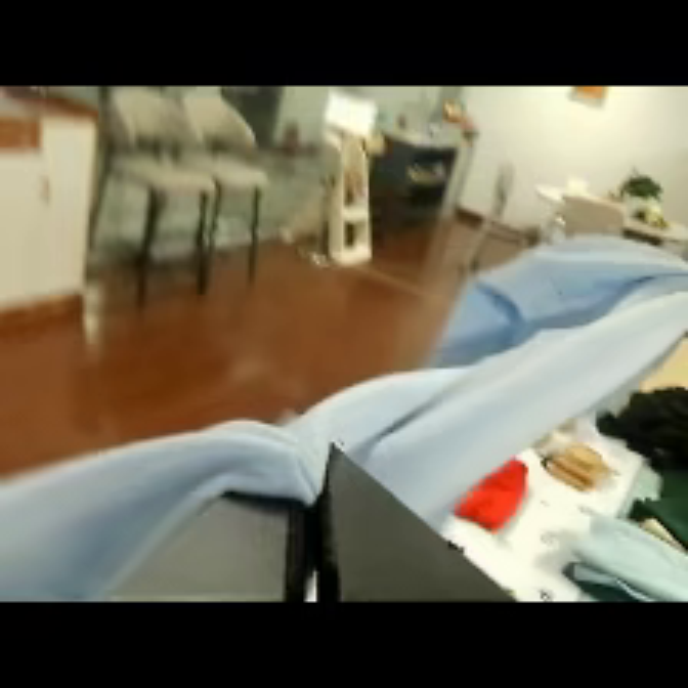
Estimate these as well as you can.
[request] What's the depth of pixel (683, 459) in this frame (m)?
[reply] Roughly 1.699 m from the viewpoint.
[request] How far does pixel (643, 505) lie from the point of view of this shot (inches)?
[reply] 57.3 in, roughly.
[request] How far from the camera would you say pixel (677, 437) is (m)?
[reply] Pixel (677, 437) sits about 1.691 m away.
